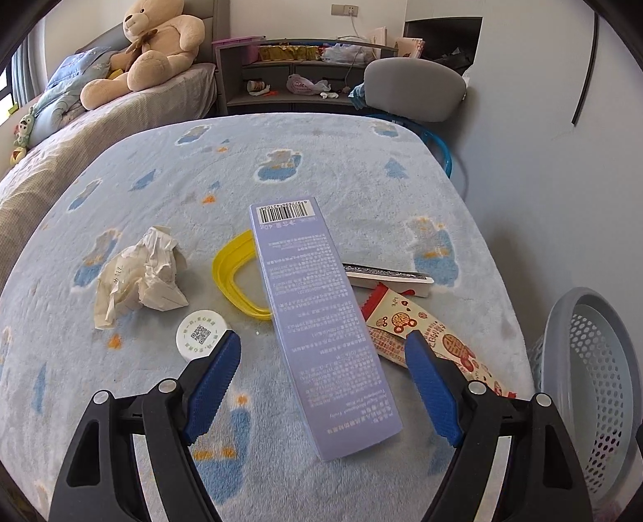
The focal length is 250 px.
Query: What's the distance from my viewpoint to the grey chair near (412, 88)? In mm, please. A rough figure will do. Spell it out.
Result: Six hundred thirty-four millimetres
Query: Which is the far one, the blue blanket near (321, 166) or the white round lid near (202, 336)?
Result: The blue blanket
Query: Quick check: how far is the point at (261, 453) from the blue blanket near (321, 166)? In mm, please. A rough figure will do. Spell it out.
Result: Two hundred ninety-four millimetres
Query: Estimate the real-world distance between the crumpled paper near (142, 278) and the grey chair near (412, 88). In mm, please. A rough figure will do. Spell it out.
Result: Eight hundred fifty-two millimetres
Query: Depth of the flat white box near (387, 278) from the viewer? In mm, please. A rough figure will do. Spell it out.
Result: One hundred seventy-seven millimetres
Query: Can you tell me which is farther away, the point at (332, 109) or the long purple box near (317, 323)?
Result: The point at (332, 109)
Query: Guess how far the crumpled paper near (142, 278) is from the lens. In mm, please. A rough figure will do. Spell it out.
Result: One hundred forty-seven millimetres
